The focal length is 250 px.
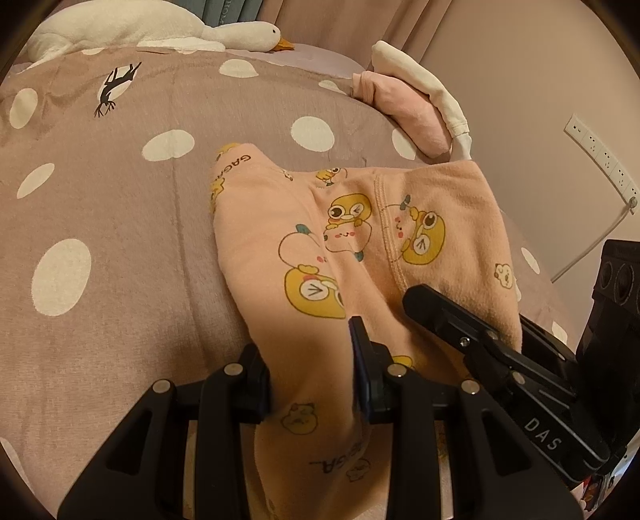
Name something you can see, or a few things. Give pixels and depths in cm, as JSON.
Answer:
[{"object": "peach garment", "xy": [320, 248], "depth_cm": 11.9}, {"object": "spotted bed", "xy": [120, 224], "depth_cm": 14.0}]

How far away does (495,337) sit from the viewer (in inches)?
3.18

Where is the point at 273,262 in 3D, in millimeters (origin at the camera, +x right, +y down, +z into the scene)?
(-19, -1, 101)

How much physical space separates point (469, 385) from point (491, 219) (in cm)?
8.8

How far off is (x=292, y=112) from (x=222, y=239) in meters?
0.277

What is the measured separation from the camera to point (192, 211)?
17.2 cm

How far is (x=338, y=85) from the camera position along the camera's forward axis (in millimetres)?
390

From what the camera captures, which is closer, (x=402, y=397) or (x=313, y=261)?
(x=402, y=397)

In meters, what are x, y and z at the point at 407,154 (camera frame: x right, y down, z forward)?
(0.156, -0.196, 0.391)

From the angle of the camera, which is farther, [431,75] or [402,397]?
[431,75]

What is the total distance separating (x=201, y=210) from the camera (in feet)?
0.574

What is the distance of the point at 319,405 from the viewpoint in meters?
0.076

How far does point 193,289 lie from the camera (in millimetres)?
133

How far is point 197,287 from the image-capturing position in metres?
0.135

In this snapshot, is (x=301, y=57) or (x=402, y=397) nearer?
(x=402, y=397)

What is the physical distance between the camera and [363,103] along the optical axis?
1.210 feet

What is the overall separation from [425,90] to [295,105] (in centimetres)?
23.7

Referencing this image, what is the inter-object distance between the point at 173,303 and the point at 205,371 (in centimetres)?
4.4
